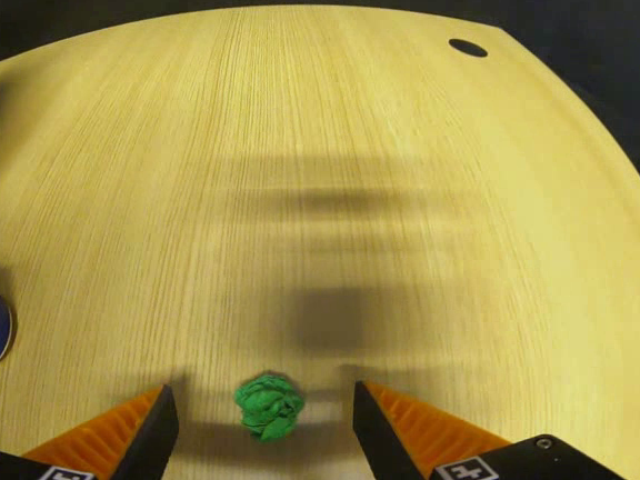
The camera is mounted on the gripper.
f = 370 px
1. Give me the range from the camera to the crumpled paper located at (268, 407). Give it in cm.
13.9 centimeters
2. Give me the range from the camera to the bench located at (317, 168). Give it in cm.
21.6 centimeters
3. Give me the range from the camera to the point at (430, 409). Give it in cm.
11.9 centimeters
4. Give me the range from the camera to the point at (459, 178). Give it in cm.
22.1 centimeters
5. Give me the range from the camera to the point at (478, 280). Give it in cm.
18.5 centimeters
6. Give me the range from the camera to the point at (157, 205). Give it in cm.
19.4 centimeters
